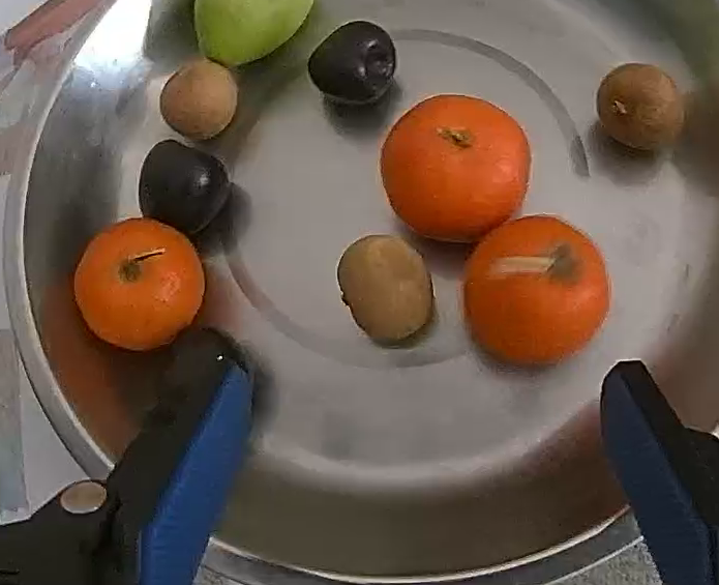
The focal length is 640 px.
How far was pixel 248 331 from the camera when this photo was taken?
18.1 cm

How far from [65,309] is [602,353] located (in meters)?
0.150

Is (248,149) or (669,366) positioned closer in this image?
(669,366)

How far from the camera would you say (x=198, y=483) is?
0.293 ft

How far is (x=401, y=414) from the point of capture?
16.7cm

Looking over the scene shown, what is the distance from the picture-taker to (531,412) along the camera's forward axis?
161 millimetres

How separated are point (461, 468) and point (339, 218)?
0.080 metres

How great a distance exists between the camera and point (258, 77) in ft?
0.680

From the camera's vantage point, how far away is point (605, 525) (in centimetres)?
12.1

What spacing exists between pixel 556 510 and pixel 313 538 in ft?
0.183

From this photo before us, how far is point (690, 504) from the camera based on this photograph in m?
0.074

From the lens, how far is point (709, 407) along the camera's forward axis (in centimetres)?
13.0

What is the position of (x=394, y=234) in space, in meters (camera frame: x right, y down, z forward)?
(0.010, -0.017, 0.183)

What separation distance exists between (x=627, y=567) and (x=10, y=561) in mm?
140

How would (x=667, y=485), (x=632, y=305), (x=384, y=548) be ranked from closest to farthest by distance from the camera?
(x=667, y=485) → (x=384, y=548) → (x=632, y=305)

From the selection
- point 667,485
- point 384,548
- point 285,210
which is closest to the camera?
point 667,485

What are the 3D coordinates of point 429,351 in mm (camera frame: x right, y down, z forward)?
(19, 16, 171)

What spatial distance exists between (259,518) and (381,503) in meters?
0.031

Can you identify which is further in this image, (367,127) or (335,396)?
(367,127)

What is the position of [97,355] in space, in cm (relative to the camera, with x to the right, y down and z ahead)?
(-7.4, 1.9, 16.8)

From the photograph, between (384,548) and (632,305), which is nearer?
(384,548)

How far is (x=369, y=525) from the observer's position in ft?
0.486

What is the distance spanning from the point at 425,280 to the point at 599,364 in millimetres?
52
